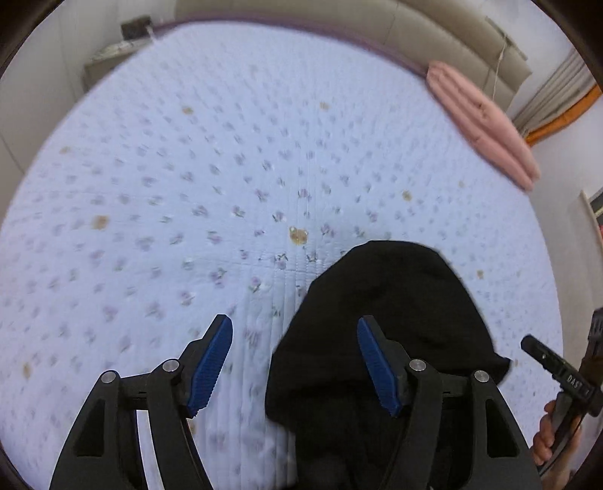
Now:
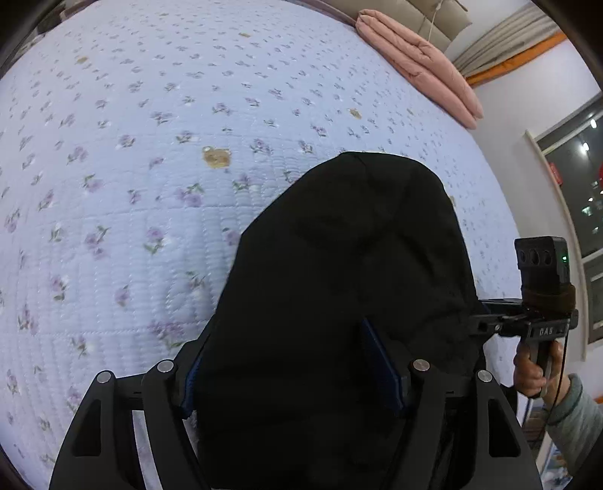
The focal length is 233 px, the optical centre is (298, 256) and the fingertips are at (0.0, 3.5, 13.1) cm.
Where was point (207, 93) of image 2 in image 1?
[294, 177]
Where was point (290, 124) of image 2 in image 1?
[351, 210]
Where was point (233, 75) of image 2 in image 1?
[314, 159]
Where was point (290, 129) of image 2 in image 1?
[350, 215]
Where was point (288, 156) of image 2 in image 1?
[345, 238]
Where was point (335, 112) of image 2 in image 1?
[389, 196]
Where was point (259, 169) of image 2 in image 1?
[324, 247]
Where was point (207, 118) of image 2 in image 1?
[293, 201]
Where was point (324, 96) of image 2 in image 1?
[383, 179]
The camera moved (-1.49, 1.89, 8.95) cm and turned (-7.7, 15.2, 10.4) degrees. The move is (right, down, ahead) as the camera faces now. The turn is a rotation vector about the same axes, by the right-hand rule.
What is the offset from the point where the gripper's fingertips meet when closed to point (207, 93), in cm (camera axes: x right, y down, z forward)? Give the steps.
Match in image 1: (294, 177)
Lens distortion: too large to triangulate
Estimated depth ≈ 15.1 cm
Right of the camera ≈ -7.7 cm
Down from the camera ≈ -13.9 cm
From the fingertips = (right, down, depth) - fingertips = (-7.7, -13.9, 15.1) - (0.0, 3.5, 13.1) = (-7.7, -17.4, 2.0) cm
Would the fingertips close on that exact spot? no
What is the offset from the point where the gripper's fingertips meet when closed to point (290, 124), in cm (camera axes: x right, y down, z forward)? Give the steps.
Match in image 1: (351, 210)
Lens distortion: too large to triangulate
Estimated depth ≈ 17.8 cm
Right of the camera ≈ -0.7 cm
Down from the camera ≈ -11.4 cm
From the fingertips = (right, down, depth) - fingertips = (-0.7, -11.4, 17.8) - (0.0, 3.5, 13.1) = (-0.7, -14.9, 4.7) cm
Would the fingertips close on that exact spot? no
